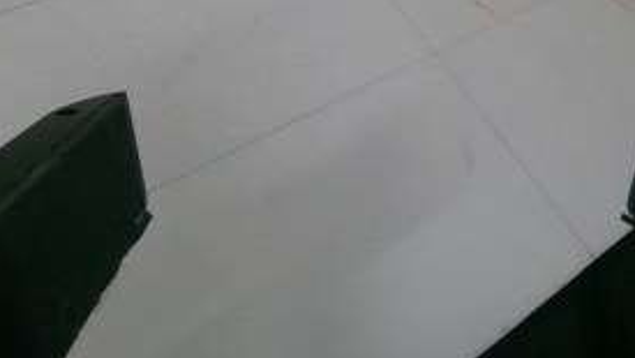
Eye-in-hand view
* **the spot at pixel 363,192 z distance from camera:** 19 cm
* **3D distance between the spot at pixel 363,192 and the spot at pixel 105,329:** 10 cm
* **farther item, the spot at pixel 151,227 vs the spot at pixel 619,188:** The spot at pixel 619,188
